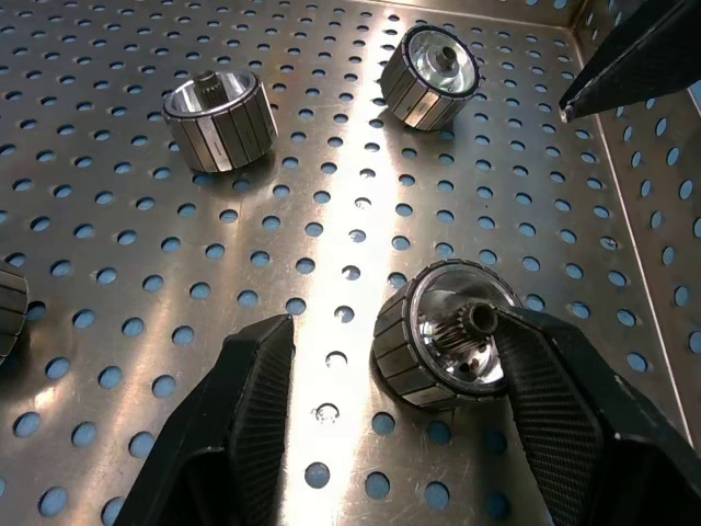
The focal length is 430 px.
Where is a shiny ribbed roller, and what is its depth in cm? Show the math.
Position in the image: (429, 79)
Edges: (398, 115), (459, 39)
Apparent span = √((459 - 398)² + (115 - 39)²) = 97 px
Actual span ≈ 3.9 cm
Depth = focal length × actual span / apparent span = 430 × 3.9 / 97 = 17.3 cm
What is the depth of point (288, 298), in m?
0.13
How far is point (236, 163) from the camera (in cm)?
15.2
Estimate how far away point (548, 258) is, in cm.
15.0
